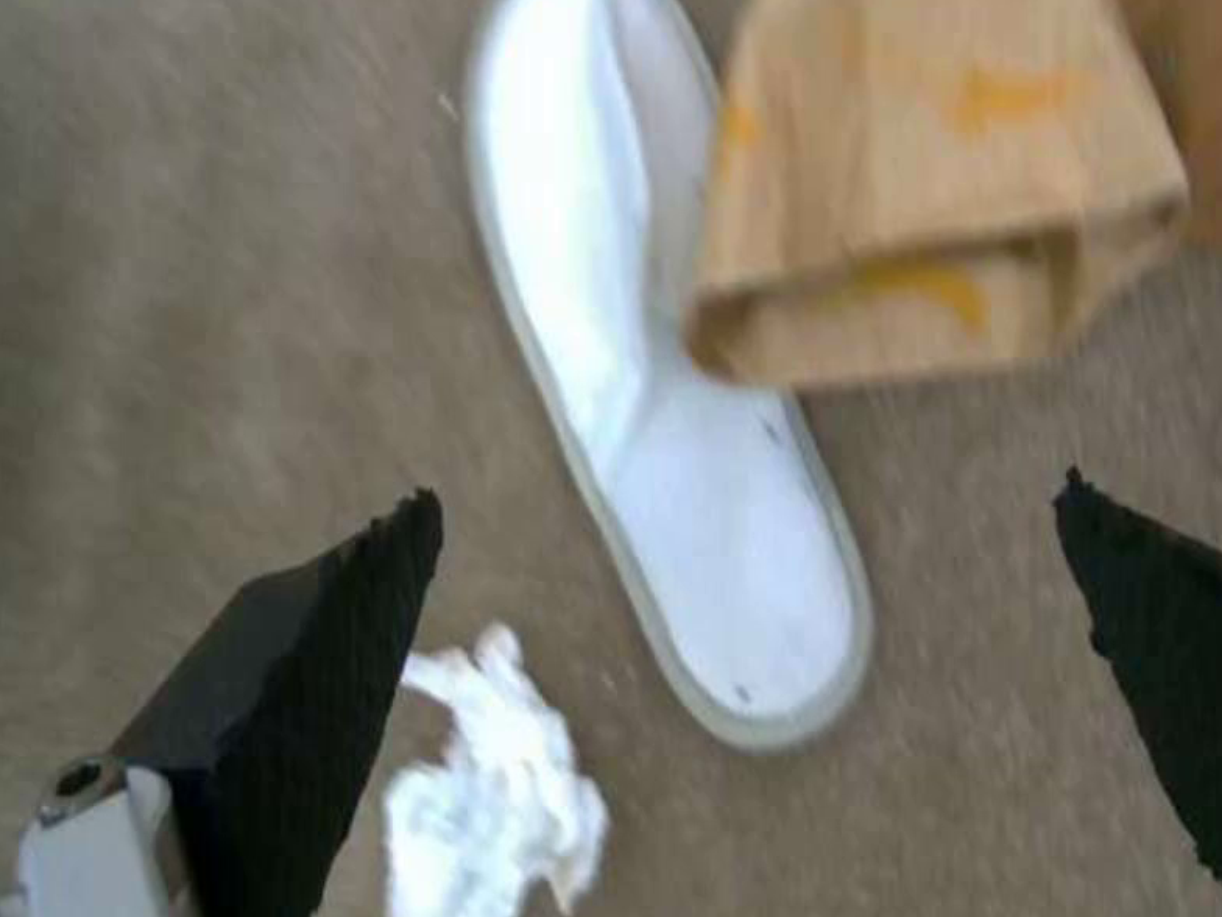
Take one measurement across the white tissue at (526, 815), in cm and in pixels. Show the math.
True size ≈ 8.4 cm
Endpoints: (387, 820), (607, 813)
Size in the image = √((607 - 387)² + (820 - 813)²) = 220 px
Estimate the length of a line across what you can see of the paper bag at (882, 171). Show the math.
True size ≈ 16.3 cm
Endpoints: (713, 171), (1182, 171)
Size in the image = 1182 - 713 = 469 px
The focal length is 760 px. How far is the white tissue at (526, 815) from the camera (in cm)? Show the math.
Depth = focal length × true size / size in the image = 760 × 8.4 / 220 = 29.0 cm
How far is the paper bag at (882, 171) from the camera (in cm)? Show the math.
Depth = focal length × true size / size in the image = 760 × 16.3 / 469 = 26.4 cm
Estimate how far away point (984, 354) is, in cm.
31.4
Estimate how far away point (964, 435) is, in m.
0.325
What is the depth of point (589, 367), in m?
0.306
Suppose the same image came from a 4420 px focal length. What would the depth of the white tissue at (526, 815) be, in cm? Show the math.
Depth = focal length × true size / size in the image = 4420 × 8.4 / 220 = 168.8 cm
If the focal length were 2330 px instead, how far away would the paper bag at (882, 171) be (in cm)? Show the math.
Depth = focal length × true size / size in the image = 2330 × 16.3 / 469 = 81.0 cm
